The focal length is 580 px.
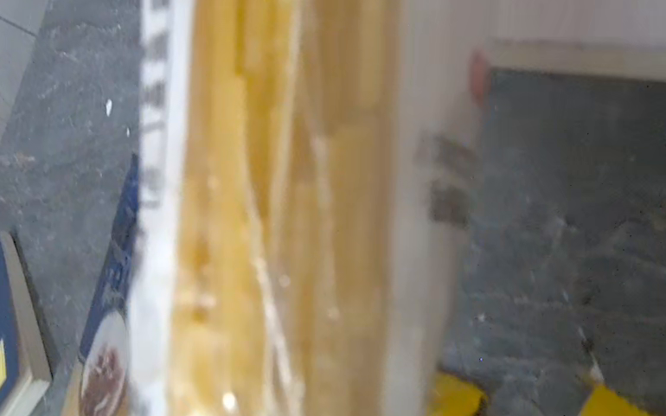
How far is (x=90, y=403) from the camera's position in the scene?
26.8cm

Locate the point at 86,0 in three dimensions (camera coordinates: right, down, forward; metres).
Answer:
(-0.191, -0.149, 0.428)

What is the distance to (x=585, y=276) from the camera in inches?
7.44

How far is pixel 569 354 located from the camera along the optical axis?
0.187 metres

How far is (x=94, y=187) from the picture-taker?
1.193ft

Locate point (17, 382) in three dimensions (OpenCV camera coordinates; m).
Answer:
(-0.188, 0.097, 0.333)

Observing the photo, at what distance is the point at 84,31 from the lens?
0.420 m

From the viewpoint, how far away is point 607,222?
189 millimetres

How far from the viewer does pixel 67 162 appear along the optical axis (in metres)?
0.389

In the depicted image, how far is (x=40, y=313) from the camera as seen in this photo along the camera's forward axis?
0.366 m

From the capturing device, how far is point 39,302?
0.371m

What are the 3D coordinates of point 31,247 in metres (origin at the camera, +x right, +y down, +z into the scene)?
(-0.214, 0.026, 0.393)
